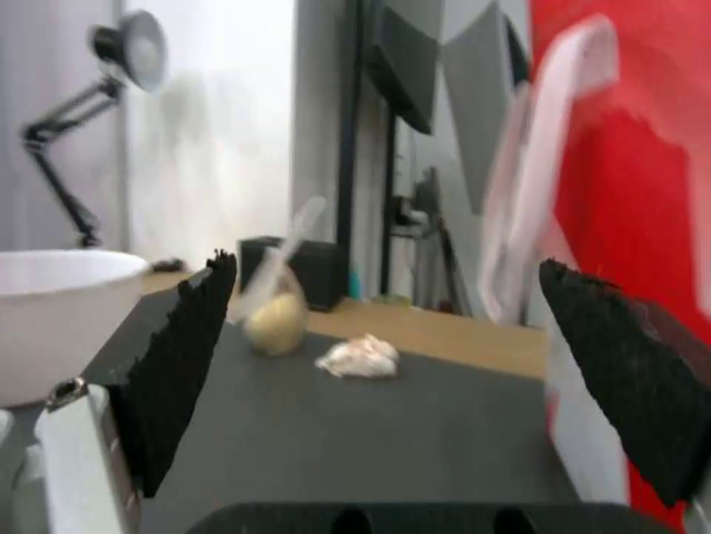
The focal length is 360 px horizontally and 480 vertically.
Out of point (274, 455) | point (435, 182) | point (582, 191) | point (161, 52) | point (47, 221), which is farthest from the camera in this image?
point (435, 182)

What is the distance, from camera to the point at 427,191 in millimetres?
2645

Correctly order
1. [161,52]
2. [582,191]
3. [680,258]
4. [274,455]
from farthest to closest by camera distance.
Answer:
[161,52], [274,455], [582,191], [680,258]

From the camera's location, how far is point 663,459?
0.080 meters

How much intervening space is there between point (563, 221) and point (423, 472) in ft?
0.659

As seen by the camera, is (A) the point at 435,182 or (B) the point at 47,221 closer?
(B) the point at 47,221

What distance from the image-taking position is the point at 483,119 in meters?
1.722

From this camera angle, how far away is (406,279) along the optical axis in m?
2.013

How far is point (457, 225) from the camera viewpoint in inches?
120.12

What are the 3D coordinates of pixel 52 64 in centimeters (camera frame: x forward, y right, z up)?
(103.7, -88.0, 42.9)

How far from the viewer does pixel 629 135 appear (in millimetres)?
166

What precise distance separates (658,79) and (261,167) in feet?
2.762

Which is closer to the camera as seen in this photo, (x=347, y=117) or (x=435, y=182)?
(x=347, y=117)

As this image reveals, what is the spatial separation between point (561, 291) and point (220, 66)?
3.209 feet

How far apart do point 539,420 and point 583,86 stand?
0.305 metres

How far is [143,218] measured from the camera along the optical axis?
3.415ft

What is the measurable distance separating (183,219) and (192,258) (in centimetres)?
8.4

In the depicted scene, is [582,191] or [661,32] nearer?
[661,32]

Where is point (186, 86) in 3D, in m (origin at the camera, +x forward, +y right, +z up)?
(0.954, -0.452, 0.350)

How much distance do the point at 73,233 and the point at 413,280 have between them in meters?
1.534

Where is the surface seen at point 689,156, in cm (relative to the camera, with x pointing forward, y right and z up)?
(14.7, 13.7, 3.3)

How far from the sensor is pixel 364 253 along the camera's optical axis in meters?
1.352

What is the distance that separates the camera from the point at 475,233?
3006mm
